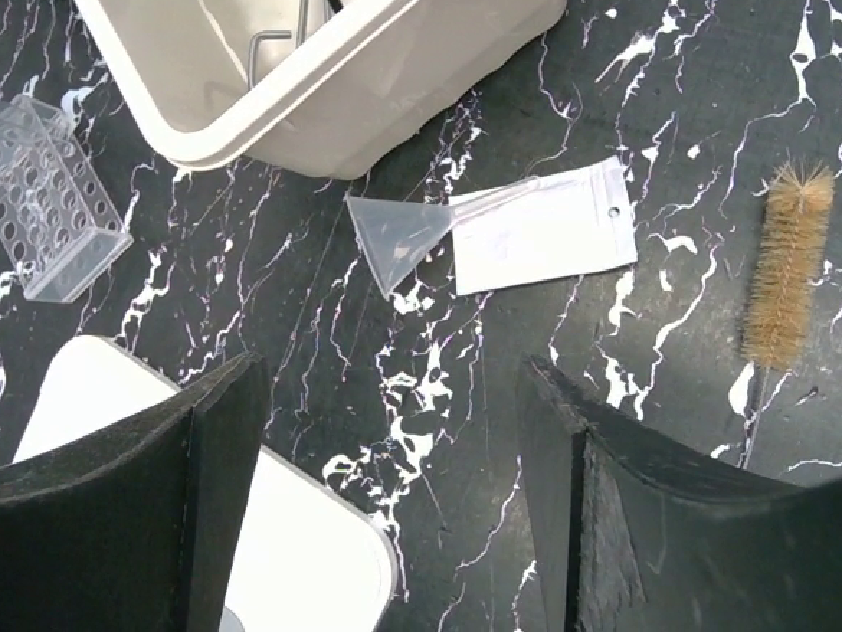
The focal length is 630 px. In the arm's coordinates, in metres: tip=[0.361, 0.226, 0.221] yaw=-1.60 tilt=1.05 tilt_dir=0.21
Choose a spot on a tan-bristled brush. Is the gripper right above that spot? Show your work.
Tan-bristled brush: at (788, 265)
Spot straight below the gripper: (542, 369)
Gap right in the picture ≈ 0.118 m
Gap up in the picture ≈ 0.046 m
Picture right, in the arm's axes = (cos(yaw), sin(yaw)) = (cos(-1.60), sin(-1.60)) = (-0.029, -1.000)
Picture up, in the arm's axes = (-sin(yaw), cos(yaw)) = (1.000, -0.029)
Move = gap right × picture right + gap up × picture up = 0.118 × (-0.029, -1.000) + 0.046 × (1.000, -0.029) = (0.043, -0.119) m
Goal = tip + move = (0.361, 0.226) + (0.043, -0.119) = (0.404, 0.107) m
Distance to move = √(0.043² + (-0.119)²) = 0.127 m
Lined up (within 0.02 m)? 0.127 ≥ 0.02, so no
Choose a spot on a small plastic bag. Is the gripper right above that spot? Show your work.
Small plastic bag: at (543, 229)
Spot straight below the gripper: (542, 369)
Gap right in the picture ≈ 0.004 m
Gap up in the picture ≈ 0.074 m
Picture right, in the arm's axes = (cos(yaw), sin(yaw)) = (cos(-1.60), sin(-1.60)) = (-0.029, -1.000)
Picture up, in the arm's axes = (-sin(yaw), cos(yaw)) = (1.000, -0.029)
Move = gap right × picture right + gap up × picture up = 0.004 × (-0.029, -1.000) + 0.074 × (1.000, -0.029) = (0.074, -0.006) m
Goal = tip + move = (0.361, 0.226) + (0.074, -0.006) = (0.435, 0.220) m
Distance to move = √(0.074² + (-0.006)²) = 0.074 m
Lined up (within 0.02 m)? 0.074 ≥ 0.02, so no
